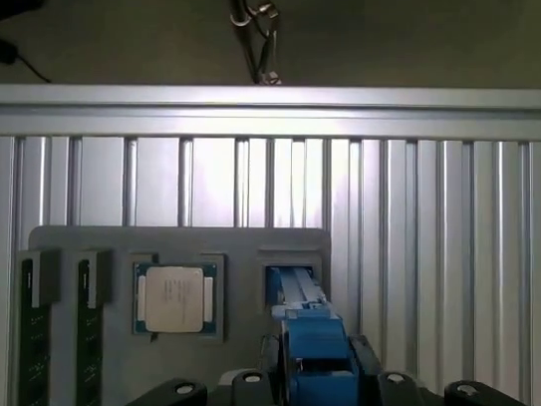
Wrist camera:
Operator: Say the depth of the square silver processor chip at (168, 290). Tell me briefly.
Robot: In camera coordinates, the square silver processor chip at (168, 290) has a depth of 25.3 cm.
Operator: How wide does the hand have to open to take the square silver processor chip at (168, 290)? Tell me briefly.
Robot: The width of the square silver processor chip at (168, 290) is 4.4 cm.
